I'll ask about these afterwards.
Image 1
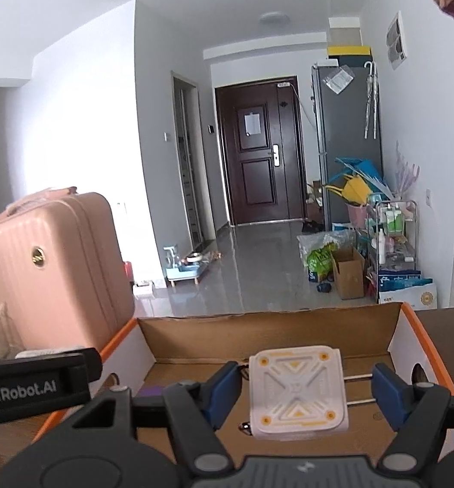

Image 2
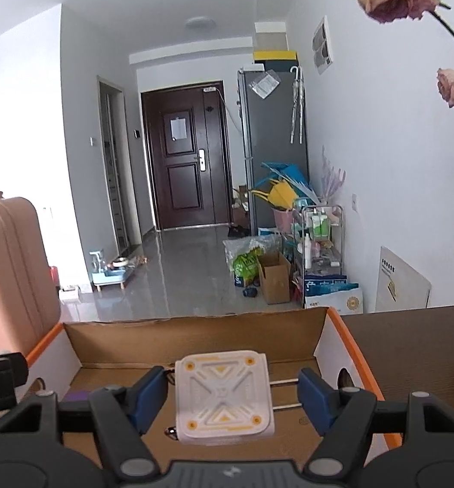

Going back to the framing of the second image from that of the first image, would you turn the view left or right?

right

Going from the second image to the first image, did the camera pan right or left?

left

